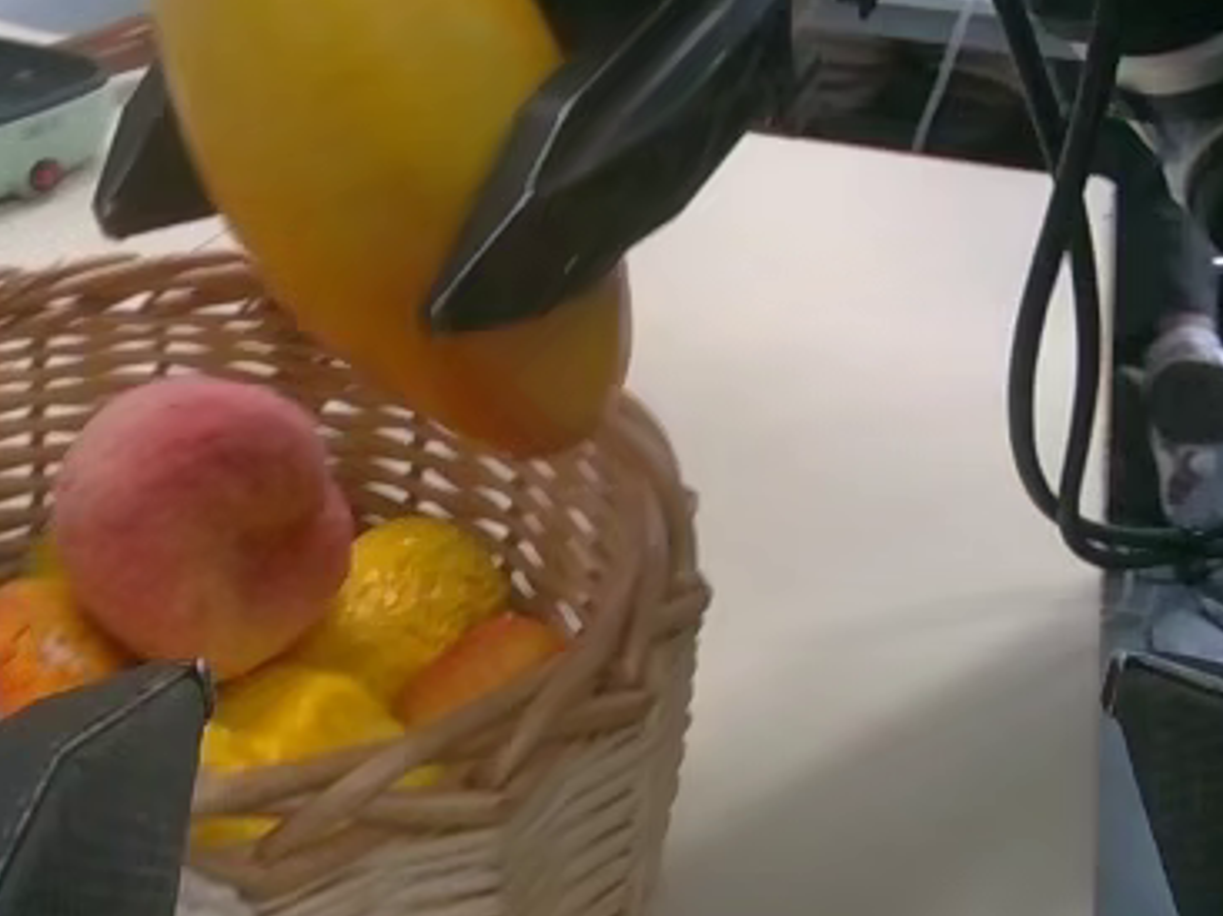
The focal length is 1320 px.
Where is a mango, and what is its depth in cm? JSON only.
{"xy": [362, 85], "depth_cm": 15.4}
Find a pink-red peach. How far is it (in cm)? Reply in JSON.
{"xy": [202, 516], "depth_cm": 25.8}
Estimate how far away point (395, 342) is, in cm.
17.3
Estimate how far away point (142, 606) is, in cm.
26.2
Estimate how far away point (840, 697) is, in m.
0.357
